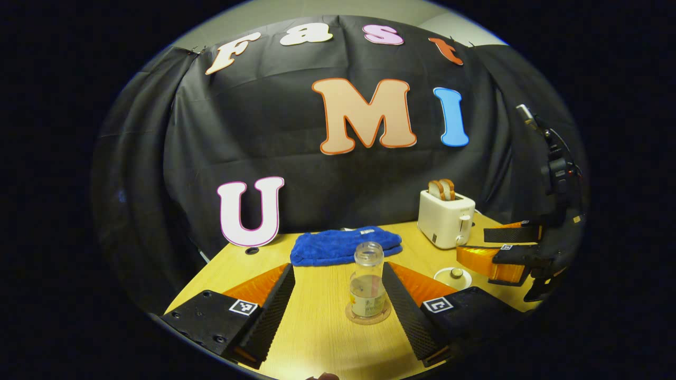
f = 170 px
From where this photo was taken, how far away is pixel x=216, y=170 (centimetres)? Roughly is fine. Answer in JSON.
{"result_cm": 54}
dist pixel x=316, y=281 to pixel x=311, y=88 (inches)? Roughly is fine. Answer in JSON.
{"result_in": 26}
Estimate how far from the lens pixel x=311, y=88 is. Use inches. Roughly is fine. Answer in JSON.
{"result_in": 18}
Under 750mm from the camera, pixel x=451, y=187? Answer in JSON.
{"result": true}
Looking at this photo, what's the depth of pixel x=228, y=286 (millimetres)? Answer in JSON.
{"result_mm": 312}
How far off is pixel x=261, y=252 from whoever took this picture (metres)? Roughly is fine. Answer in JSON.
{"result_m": 0.50}
